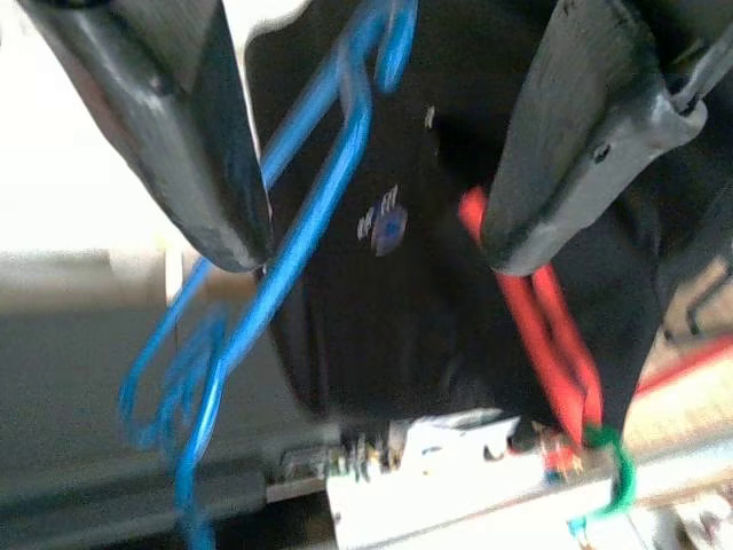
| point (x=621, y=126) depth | 2.4 in |
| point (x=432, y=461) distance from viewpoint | 45.4 in |
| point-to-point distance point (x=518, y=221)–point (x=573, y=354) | 7.3 in |
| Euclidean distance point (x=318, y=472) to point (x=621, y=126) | 45.3 in |
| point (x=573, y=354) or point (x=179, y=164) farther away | point (x=573, y=354) |
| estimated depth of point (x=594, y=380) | 9.5 in |
